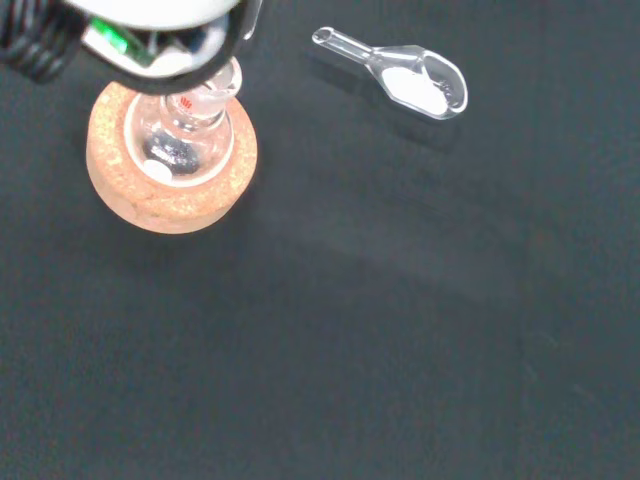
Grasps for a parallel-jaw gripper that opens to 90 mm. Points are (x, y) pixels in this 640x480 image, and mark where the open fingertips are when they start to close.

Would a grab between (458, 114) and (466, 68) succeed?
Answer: No

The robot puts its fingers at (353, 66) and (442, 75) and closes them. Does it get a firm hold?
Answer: No

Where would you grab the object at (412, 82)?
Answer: [[402, 119], [424, 36]]

